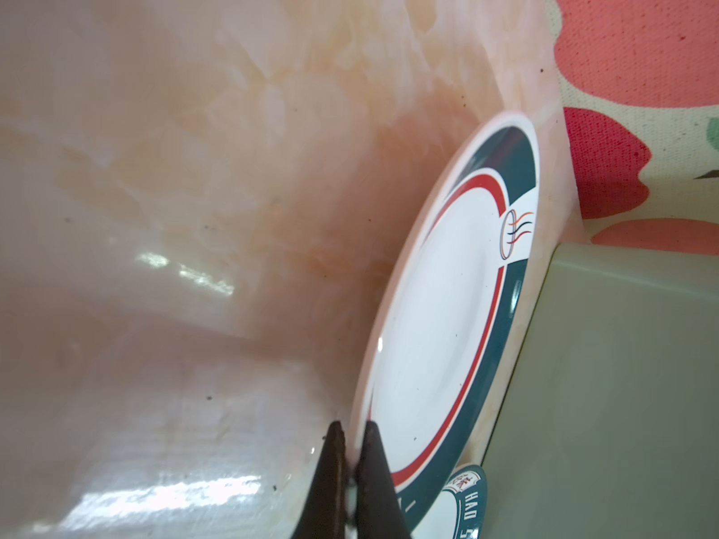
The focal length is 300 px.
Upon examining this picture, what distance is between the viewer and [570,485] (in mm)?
252

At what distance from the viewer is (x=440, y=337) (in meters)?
0.163

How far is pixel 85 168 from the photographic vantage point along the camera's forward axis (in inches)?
2.33

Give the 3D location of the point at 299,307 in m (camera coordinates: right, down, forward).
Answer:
(-0.021, 0.012, 0.104)

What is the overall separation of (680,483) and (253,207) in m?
0.310

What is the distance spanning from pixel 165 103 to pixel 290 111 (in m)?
0.033

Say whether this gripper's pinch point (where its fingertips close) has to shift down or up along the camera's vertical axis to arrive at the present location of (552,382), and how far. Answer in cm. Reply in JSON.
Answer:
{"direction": "down", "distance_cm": 4.4}

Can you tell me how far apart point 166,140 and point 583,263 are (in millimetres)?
317

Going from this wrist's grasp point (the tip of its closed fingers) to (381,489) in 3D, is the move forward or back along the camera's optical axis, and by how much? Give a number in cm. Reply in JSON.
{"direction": "back", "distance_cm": 2.7}

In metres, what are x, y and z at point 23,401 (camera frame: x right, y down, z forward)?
(-0.070, 0.026, 0.061)

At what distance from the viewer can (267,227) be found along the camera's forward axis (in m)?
0.089

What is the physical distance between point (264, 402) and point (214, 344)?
3.0cm

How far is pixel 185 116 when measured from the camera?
69 mm

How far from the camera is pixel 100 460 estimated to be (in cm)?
7.3

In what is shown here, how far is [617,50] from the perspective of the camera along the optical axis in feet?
0.629

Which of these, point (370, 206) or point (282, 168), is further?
point (370, 206)

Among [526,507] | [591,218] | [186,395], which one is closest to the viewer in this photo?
[186,395]

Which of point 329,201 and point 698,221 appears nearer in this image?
point 329,201

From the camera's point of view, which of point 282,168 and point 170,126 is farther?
point 282,168

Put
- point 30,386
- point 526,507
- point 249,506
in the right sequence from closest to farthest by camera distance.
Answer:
point 30,386
point 249,506
point 526,507

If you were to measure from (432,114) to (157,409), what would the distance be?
13.9 centimetres

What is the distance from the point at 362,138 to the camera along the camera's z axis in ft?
0.350

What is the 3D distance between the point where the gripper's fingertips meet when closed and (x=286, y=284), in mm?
49

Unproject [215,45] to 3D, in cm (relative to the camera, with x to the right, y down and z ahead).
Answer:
(-3.5, -5.0, 7.0)

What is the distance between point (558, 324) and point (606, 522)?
136 millimetres

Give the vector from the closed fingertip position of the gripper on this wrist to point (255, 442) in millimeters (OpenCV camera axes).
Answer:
(-32, 7, 9)

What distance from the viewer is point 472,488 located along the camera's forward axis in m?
0.239
